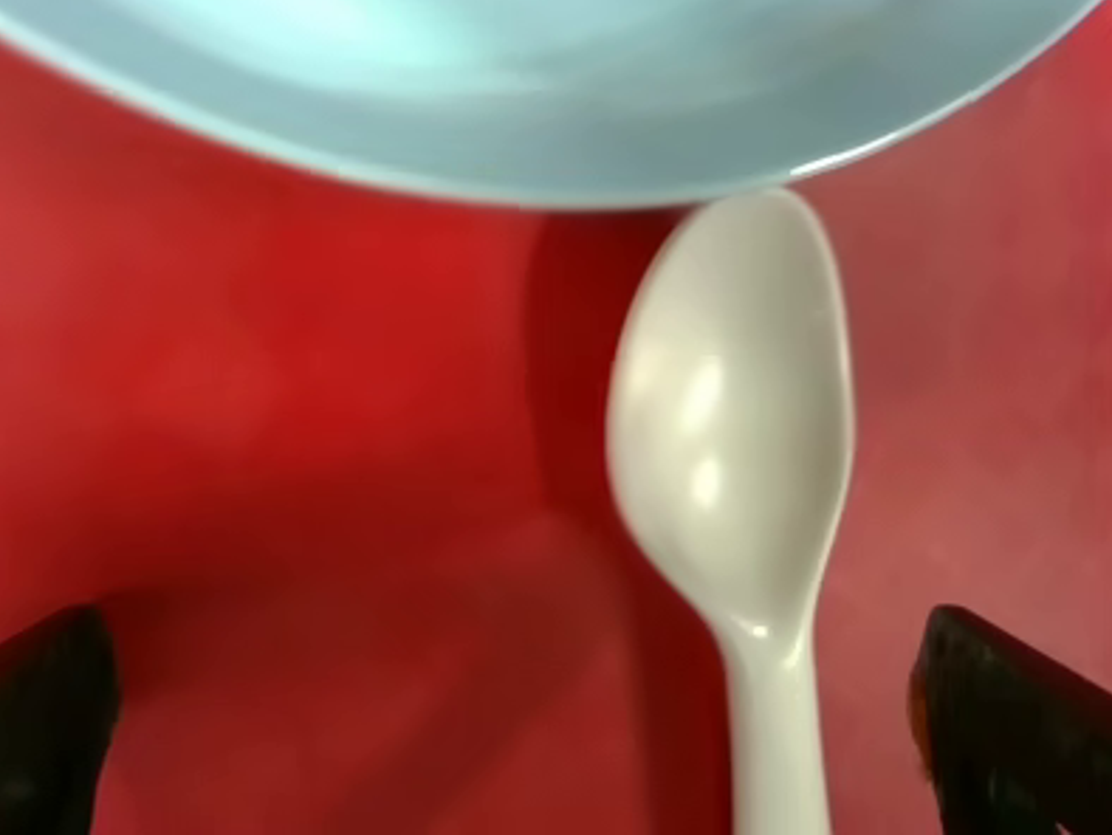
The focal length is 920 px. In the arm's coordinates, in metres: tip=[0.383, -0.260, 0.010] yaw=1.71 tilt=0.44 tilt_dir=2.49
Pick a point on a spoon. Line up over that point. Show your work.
Spoon: pixel (729, 430)
Going straight down, the gripper lands at: (468, 587)
Gap right in the image ≈ 0.029 m
Gap up in the image ≈ 0.020 m
Image right, in the arm's axes = (cos(yaw), sin(yaw)) = (cos(1.71), sin(1.71)) = (-0.139, 0.990)
Image up, in the arm's axes = (-sin(yaw), cos(yaw)) = (-0.990, -0.139)
Move = gap right * image right + gap up * image up = 0.029 * (-0.139, 0.990) + 0.020 * (-0.990, -0.139) = (-0.024, 0.026) m
Goal = tip + move = (0.383, -0.260) + (-0.024, 0.026) = (0.359, -0.234) m
Distance to move = sqrt((-0.024)^2 + 0.026^2) = 0.035 m
Lined up to begin with (within 0.02 m)? 0.035 >= 0.02, so no
